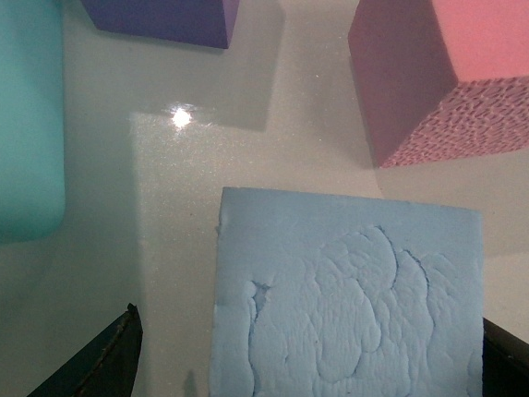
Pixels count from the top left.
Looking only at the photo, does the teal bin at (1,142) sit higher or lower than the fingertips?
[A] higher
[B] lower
[A] higher

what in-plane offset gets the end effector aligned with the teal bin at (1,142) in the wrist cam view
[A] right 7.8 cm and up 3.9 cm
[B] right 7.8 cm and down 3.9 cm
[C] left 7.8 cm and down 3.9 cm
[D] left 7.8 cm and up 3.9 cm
[D] left 7.8 cm and up 3.9 cm

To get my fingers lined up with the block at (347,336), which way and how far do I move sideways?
Right 1.2 cm.

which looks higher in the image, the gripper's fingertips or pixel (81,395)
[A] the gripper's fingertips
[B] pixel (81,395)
[A] the gripper's fingertips

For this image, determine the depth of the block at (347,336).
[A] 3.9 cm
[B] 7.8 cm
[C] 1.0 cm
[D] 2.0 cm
[B] 7.8 cm

